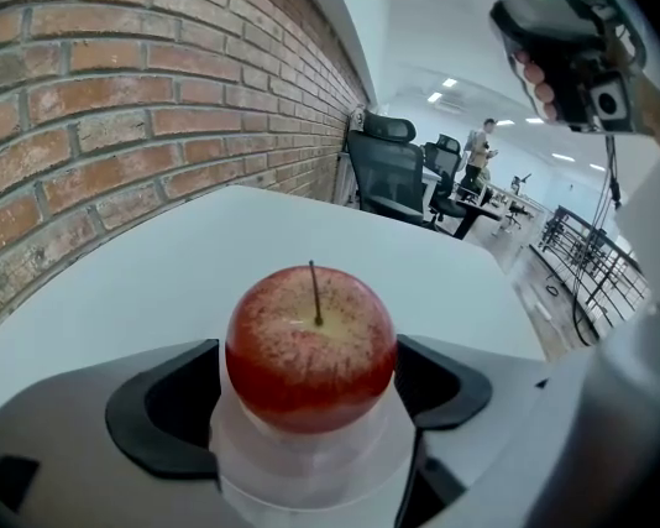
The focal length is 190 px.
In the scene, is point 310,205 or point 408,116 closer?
point 310,205

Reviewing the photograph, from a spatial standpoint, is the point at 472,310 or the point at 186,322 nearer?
the point at 186,322

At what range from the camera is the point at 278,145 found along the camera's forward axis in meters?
0.532

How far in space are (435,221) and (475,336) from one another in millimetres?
2335

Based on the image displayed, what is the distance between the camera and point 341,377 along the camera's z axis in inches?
2.79

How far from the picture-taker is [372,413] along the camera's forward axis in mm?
104

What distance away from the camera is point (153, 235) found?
199 mm

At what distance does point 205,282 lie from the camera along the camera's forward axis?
0.163m

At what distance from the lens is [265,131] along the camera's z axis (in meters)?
0.444

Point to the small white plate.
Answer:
(312, 468)

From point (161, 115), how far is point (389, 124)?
1.075 metres

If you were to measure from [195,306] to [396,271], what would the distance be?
0.220m

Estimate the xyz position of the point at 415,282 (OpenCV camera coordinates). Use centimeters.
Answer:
(10.2, 2.2, 21.4)

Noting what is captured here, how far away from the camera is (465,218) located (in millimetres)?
811

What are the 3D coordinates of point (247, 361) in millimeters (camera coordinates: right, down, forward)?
(-35, 43, 71)

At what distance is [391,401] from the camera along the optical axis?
11.1cm

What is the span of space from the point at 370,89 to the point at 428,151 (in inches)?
43.08

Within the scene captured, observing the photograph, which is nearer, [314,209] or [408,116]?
[314,209]
